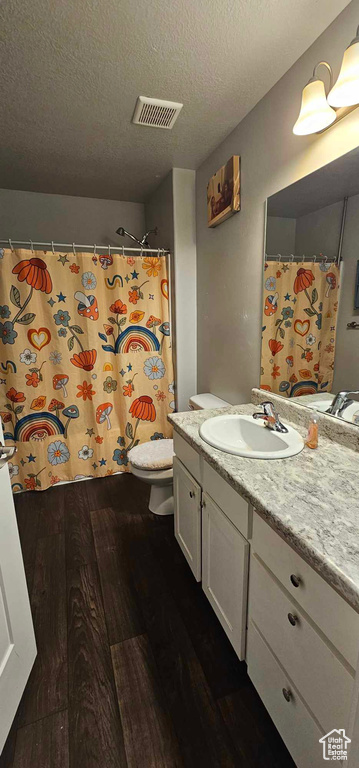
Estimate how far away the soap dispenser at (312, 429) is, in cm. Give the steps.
Endpoints: (313, 412), (311, 449)
Actual size ≈ 13.4 cm
Apparent size = √((313 - 311)² + (449 - 412)²) = 37 px
Focal length ≈ 310 px
Depth = focal length × actual size / apparent size = 310 × 13.4 / 37 = 112.3 cm
